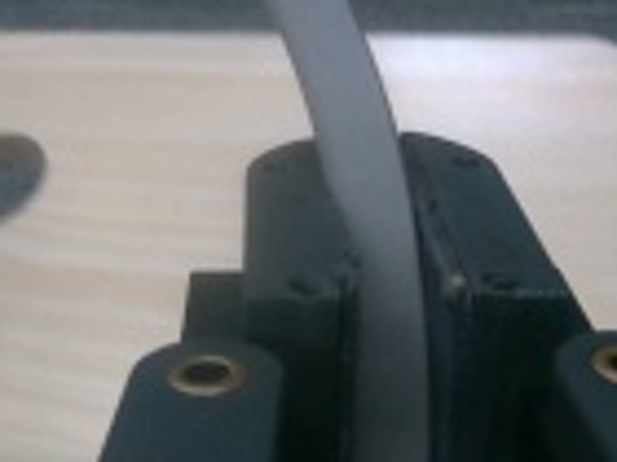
depth of point column 504, row 275:
81 millimeters
point column 15, row 121 depth (from camera):
400 millimeters
farther from viewpoint point column 531, row 270 vs point column 204, row 191:
point column 204, row 191
point column 138, row 160 z-depth:
375 millimeters
